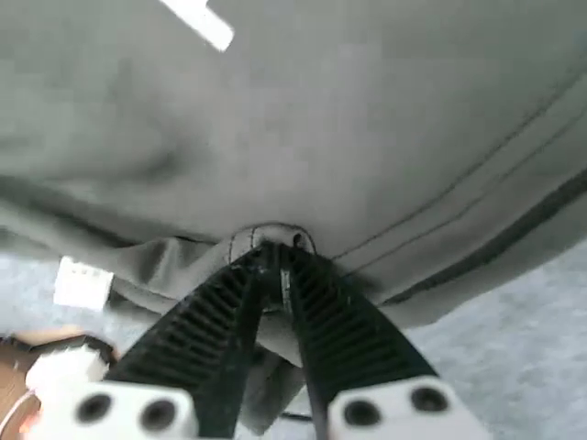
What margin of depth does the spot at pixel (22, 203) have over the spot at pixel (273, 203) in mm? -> 22 mm
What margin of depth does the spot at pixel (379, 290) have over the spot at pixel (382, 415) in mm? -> 65 mm
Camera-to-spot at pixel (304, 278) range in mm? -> 117 mm
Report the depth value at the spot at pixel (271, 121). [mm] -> 117 mm
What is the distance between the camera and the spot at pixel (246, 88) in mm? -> 114 mm
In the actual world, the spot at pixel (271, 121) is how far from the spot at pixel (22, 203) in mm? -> 105 mm
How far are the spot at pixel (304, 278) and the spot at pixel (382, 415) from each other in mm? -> 49 mm
